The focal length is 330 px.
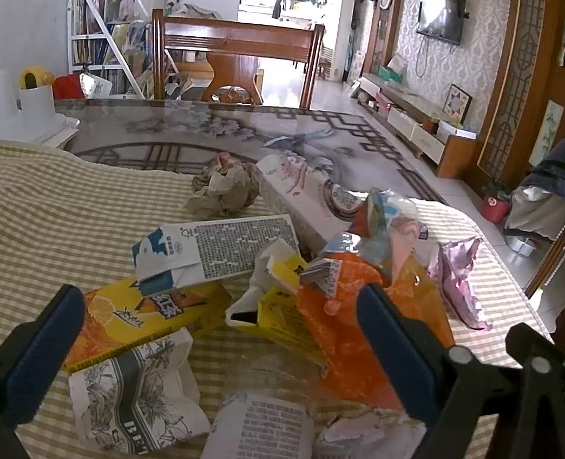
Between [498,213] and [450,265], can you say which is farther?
[498,213]

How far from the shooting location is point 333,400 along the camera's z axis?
225mm

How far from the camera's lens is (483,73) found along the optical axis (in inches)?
89.42

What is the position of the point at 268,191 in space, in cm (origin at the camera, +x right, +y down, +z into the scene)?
(-1.2, -3.3, 28.4)

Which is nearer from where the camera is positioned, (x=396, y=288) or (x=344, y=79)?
(x=396, y=288)

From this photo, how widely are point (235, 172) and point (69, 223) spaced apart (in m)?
0.192

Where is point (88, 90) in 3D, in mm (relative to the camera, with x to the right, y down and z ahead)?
(-629, -456, 891)

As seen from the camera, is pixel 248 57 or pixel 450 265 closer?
pixel 450 265

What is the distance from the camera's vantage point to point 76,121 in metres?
0.482

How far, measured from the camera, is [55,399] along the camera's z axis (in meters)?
0.171

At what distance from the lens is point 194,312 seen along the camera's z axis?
22.5cm

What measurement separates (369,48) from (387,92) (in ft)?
4.174

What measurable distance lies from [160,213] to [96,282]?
0.395ft

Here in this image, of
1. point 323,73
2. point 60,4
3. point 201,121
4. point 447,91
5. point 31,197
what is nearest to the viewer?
point 31,197

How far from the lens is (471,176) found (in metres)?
2.490

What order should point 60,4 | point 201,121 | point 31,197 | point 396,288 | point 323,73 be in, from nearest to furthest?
point 396,288, point 31,197, point 201,121, point 60,4, point 323,73

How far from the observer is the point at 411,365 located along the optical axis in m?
0.080

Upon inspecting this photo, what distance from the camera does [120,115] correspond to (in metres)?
0.574

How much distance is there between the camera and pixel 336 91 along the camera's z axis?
420.0 cm

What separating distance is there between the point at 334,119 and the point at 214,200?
19.54 inches

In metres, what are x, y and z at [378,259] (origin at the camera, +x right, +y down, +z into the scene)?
(0.048, 0.016, 0.161)

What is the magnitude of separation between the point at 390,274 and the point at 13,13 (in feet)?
3.062

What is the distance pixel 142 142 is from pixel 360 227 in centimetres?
43.3
